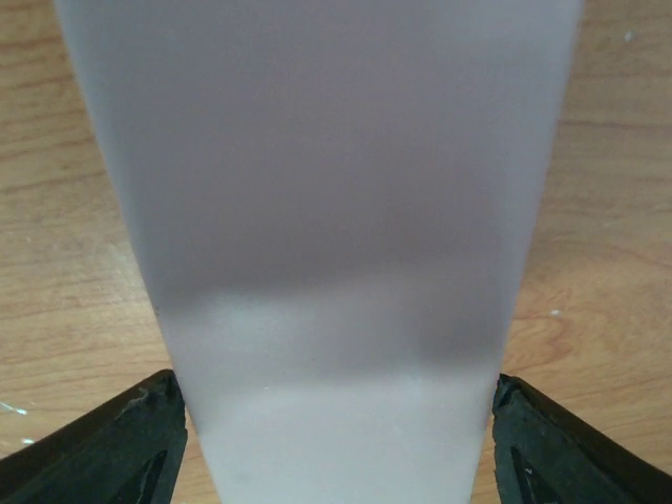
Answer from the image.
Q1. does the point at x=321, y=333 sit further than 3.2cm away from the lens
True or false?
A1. true

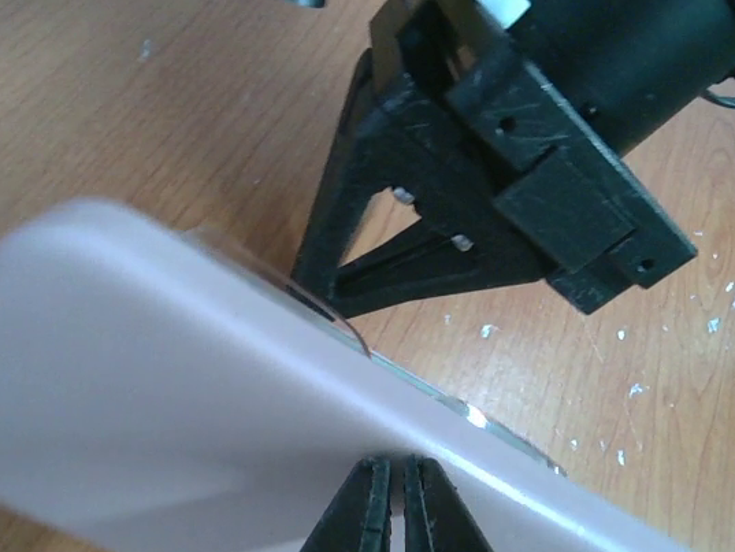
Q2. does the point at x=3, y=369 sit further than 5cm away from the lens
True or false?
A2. true

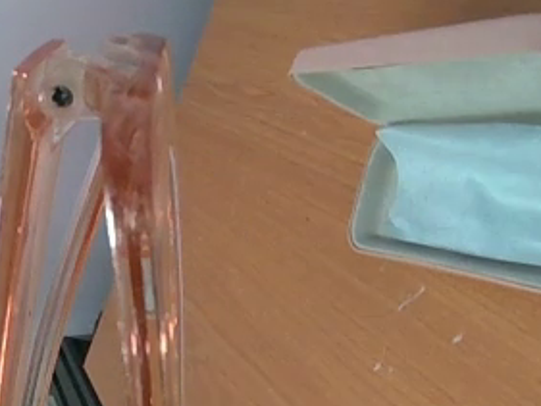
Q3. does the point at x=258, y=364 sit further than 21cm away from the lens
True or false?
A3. true

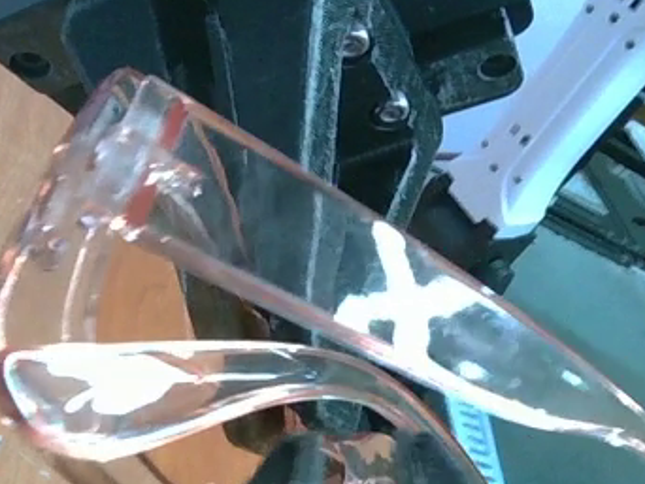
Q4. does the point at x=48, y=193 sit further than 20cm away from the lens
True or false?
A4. false

